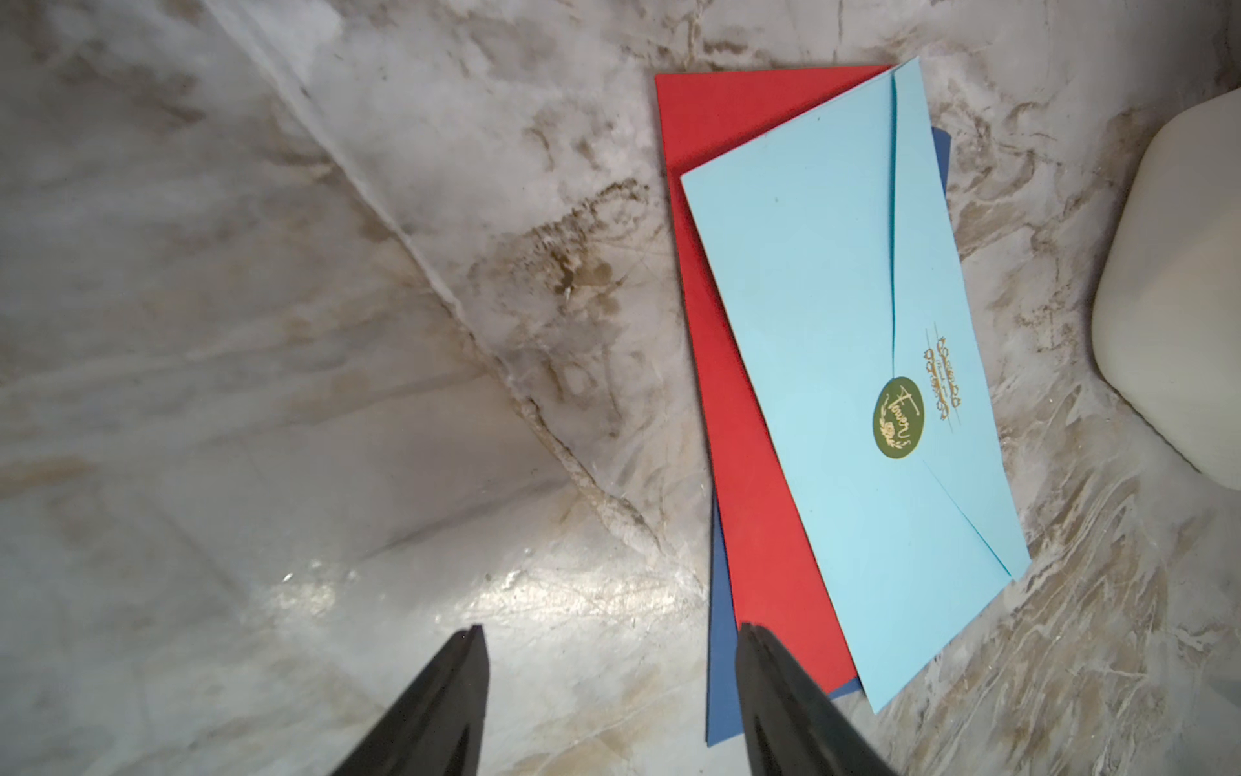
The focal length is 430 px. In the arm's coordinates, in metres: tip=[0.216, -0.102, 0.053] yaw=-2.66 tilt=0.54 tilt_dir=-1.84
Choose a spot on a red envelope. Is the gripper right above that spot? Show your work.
Red envelope: at (717, 108)
Spot straight below the gripper: (560, 562)
Error right in the picture ≈ 0.053 m
Error up in the picture ≈ 0.134 m
Picture right, in the arm's axes = (cos(yaw), sin(yaw)) = (cos(-2.66), sin(-2.66)) = (-0.886, -0.463)
Picture up, in the arm's axes = (-sin(yaw), cos(yaw)) = (0.463, -0.886)
Move = error right × picture right + error up × picture up = 0.053 × (-0.886, -0.463) + 0.134 × (0.463, -0.886) = (0.015, -0.143) m
Target = tip + move = (0.216, -0.102) + (0.015, -0.143) = (0.231, -0.245) m
Distance to move = √(0.015² + (-0.143)²) = 0.144 m
Lined up (within 0.02 m)? 0.144 ≥ 0.02, so no
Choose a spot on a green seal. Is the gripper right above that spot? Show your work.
Green seal: at (898, 408)
Spot straight below the gripper: (560, 562)
Error right in the picture ≈ 0.146 m
Error up in the picture ≈ 0.039 m
Picture right, in the arm's axes = (cos(yaw), sin(yaw)) = (cos(-2.66), sin(-2.66)) = (-0.886, -0.463)
Picture up, in the arm's axes = (-sin(yaw), cos(yaw)) = (0.463, -0.886)
Move = error right × picture right + error up × picture up = 0.146 × (-0.886, -0.463) + 0.039 × (0.463, -0.886) = (-0.111, -0.102) m
Target = tip + move = (0.216, -0.102) + (-0.111, -0.102) = (0.105, -0.204) m
Distance to move = √((-0.111)² + (-0.102)²) = 0.151 m
Lined up (within 0.02 m)? 0.151 ≥ 0.02, so no
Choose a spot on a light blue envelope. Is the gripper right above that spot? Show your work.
Light blue envelope: at (821, 211)
Spot straight below the gripper: (560, 562)
Error right in the picture ≈ 0.099 m
Error up in the picture ≈ 0.109 m
Picture right, in the arm's axes = (cos(yaw), sin(yaw)) = (cos(-2.66), sin(-2.66)) = (-0.886, -0.463)
Picture up, in the arm's axes = (-sin(yaw), cos(yaw)) = (0.463, -0.886)
Move = error right × picture right + error up × picture up = 0.099 × (-0.886, -0.463) + 0.109 × (0.463, -0.886) = (-0.037, -0.142) m
Target = tip + move = (0.216, -0.102) + (-0.037, -0.142) = (0.179, -0.244) m
Distance to move = √((-0.037)² + (-0.142)²) = 0.147 m
Lined up (within 0.02 m)? 0.147 ≥ 0.02, so no
